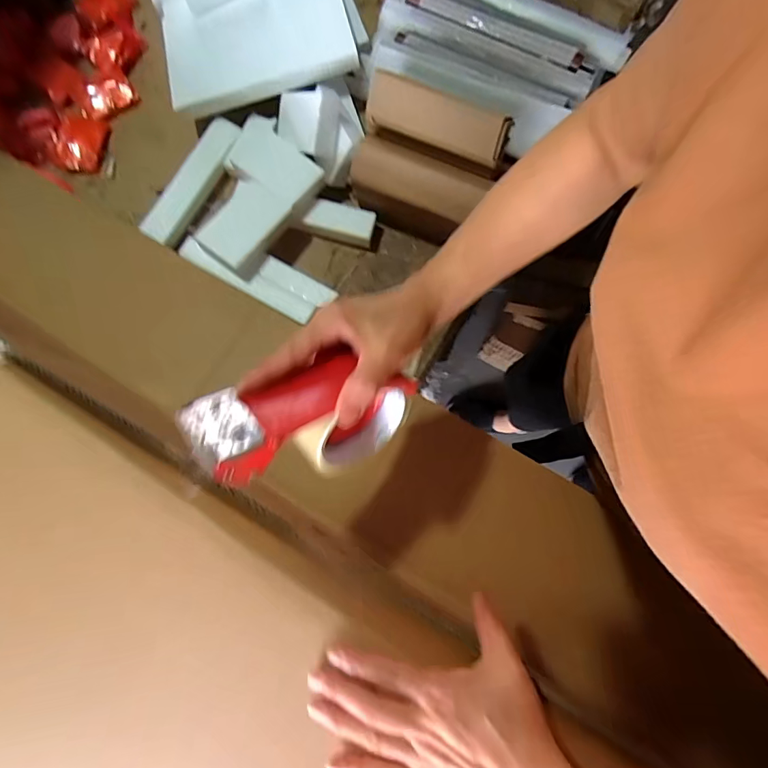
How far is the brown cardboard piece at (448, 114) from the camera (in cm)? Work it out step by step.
Edges: (368, 94), (505, 144)
True size ≈ 18.2 cm
Size in the image = √((505 - 368)² + (144 - 94)²) = 146 px
Focal length ≈ 470 px
Distance = focal length · true size / size in the image = 470 · 18.2 / 146 = 58.6 cm
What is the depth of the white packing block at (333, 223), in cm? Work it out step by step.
Edges: (302, 216), (373, 235)
True size ≈ 10.0 cm
Size in the image = √((373 - 302)² + (235 - 216)²) = 73 px
Distance = focal length · true size / size in the image = 470 · 10.0 / 73 = 64.4 cm
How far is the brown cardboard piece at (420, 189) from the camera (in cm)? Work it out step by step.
Edges: (352, 161), (473, 210)
True size ≈ 17.1 cm
Size in the image = √((473 - 352)² + (210 - 161)²) = 131 px
Distance = focal length · true size / size in the image = 470 · 17.1 / 131 = 61.4 cm
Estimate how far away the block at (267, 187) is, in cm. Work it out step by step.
Edges: (294, 145), (211, 255)
True size ≈ 18.2 cm
Size in the image = √((294 - 211)² + (255 - 145)²) = 138 px
Distance = focal length · true size / size in the image = 470 · 18.2 / 138 = 62.0 cm
